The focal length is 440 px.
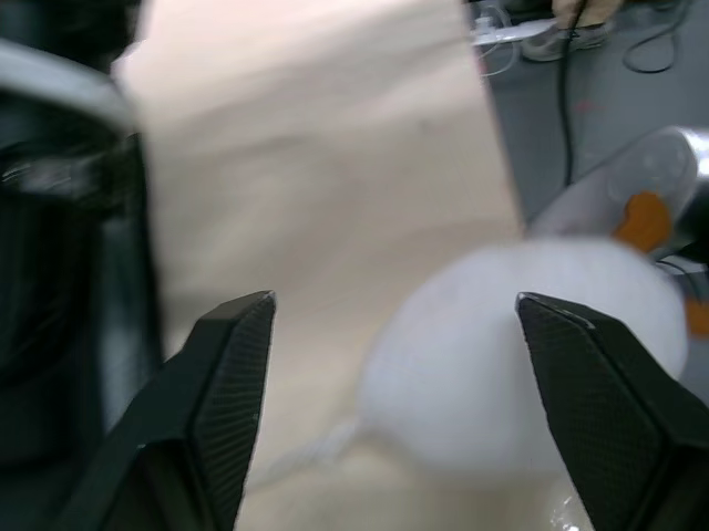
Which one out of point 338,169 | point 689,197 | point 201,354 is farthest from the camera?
point 689,197

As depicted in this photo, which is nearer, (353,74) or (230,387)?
(230,387)

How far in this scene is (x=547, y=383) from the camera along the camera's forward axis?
86 mm

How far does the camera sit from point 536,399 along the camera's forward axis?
0.098m

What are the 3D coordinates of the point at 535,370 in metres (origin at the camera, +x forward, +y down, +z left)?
(0.091, 0.022, -0.038)

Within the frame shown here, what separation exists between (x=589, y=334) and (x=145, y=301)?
0.171 metres

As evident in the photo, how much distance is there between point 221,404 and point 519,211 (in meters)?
0.123

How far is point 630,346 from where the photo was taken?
0.069m

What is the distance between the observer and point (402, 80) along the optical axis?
22.6 cm

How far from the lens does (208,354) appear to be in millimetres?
68

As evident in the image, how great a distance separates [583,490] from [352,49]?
25.0cm

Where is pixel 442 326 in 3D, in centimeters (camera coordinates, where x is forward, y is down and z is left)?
(11.2, 1.6, -2.3)

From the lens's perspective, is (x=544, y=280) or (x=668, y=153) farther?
(x=668, y=153)

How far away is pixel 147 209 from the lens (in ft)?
0.716

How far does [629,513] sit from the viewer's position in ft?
0.209

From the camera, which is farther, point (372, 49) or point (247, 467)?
point (372, 49)

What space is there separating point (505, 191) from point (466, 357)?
0.274 ft

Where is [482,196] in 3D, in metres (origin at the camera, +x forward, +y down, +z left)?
(0.166, -0.026, -0.049)

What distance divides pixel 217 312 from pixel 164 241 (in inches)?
5.45

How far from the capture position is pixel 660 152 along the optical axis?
30.0cm

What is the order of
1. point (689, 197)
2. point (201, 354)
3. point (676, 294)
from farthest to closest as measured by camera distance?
1. point (689, 197)
2. point (676, 294)
3. point (201, 354)

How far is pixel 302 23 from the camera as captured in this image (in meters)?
0.287

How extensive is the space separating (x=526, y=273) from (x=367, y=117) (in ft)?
0.431
